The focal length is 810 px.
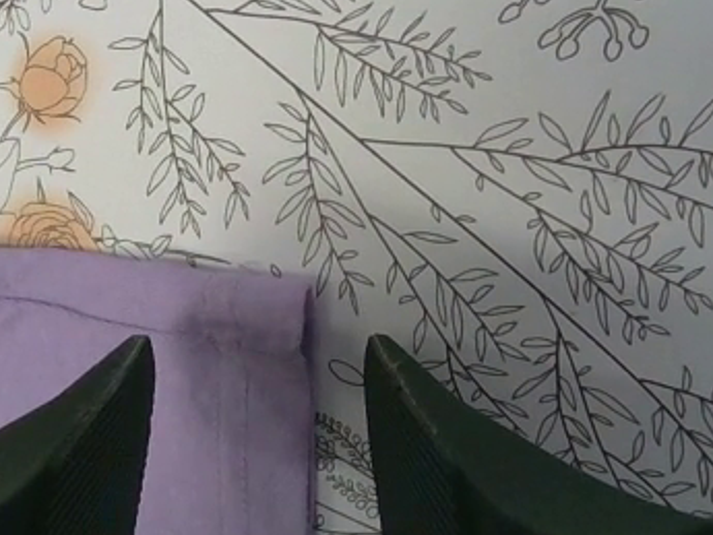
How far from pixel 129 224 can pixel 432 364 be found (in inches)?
2.73

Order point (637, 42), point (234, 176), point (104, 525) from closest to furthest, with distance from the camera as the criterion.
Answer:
point (104, 525)
point (637, 42)
point (234, 176)

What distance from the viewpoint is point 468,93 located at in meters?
0.141

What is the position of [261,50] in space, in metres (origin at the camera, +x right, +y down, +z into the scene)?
(-0.018, -0.041, 0.151)

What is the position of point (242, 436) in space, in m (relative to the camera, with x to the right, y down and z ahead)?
(-0.023, 0.035, 0.165)

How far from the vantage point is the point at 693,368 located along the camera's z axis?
13.7 cm

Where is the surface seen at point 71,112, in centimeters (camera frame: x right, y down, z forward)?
(-6.1, -3.3, 16.8)

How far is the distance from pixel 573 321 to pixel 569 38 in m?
0.047

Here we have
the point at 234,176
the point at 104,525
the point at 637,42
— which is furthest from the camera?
the point at 234,176

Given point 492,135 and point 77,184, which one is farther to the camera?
point 77,184

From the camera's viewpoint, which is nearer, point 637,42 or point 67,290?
point 637,42

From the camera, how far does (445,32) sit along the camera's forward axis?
0.140 m

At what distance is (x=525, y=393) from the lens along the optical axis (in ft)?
0.481

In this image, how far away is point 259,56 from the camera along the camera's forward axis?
0.152 metres

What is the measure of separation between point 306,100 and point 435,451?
0.259ft

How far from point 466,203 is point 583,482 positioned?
67 millimetres

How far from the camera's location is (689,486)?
0.140 metres

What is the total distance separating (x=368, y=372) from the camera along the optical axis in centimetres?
14.6

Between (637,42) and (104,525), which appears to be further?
(637,42)

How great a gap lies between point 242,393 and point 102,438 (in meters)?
0.064

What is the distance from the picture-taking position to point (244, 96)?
6.07 inches

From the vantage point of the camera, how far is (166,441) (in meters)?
0.174

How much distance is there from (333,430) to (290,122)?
0.061 m
